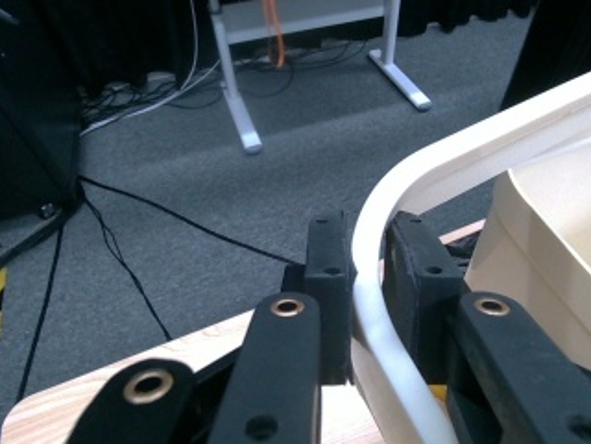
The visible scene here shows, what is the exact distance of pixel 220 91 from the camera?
71.77 inches

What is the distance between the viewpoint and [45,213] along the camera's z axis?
1.367m

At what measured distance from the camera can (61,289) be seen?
4.012 feet

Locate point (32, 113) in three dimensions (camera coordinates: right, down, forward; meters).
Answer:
(-0.768, -0.317, 1.231)

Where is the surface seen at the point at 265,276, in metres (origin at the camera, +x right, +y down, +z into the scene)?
(-0.087, 0.162, 1.202)

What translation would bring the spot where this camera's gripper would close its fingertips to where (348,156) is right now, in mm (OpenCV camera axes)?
(184, -256, 1397)

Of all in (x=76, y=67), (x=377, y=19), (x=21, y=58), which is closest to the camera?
(x=21, y=58)

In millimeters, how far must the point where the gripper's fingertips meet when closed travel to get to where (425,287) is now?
41

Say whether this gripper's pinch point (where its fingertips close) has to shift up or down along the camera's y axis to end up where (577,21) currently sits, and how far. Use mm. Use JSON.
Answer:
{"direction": "up", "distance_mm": 618}

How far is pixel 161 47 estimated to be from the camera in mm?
1762

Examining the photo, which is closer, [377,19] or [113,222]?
[113,222]

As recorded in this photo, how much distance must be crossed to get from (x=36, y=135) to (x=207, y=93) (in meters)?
0.783

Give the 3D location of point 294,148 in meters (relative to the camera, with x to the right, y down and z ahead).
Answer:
(0.000, -0.281, 1.553)

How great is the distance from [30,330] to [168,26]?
119.6cm

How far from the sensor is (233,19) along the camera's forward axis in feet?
5.094

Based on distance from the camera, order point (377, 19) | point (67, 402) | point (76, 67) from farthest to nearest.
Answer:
point (377, 19), point (76, 67), point (67, 402)

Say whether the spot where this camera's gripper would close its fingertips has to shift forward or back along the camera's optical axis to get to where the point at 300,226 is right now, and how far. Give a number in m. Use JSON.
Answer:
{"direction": "forward", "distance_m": 1.200}

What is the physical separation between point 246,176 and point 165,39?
28.88 inches

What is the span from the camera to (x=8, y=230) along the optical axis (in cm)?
134.6

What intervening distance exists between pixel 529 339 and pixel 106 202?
1544 mm

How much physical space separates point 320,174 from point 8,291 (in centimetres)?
102.4

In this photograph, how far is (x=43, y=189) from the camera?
1318 millimetres

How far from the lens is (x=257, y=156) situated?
154.1 cm

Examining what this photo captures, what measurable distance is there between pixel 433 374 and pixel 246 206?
52.08 inches

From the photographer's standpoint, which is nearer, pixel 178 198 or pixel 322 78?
pixel 178 198

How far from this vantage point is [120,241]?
1.324 metres

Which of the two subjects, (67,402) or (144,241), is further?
(144,241)
